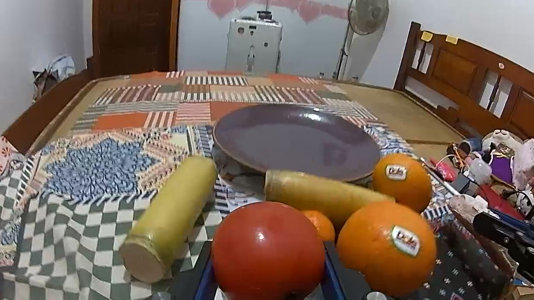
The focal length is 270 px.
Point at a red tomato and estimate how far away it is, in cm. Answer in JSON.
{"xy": [268, 251], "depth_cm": 9.0}
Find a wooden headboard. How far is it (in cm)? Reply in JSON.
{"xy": [457, 68], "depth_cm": 112.2}
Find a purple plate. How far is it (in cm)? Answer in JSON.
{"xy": [311, 140], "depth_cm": 32.6}
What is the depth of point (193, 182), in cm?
19.9
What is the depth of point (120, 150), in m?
0.282
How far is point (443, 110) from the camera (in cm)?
128.4
